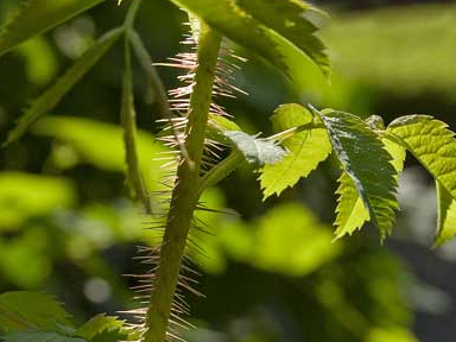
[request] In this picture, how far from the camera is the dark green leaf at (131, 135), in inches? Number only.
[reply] 16.5
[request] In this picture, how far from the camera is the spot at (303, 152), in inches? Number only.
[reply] 19.3
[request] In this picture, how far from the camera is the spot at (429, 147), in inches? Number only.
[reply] 18.6
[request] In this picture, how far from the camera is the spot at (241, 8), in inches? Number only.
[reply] 17.4
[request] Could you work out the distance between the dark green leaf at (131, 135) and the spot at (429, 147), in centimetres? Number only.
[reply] 8.2
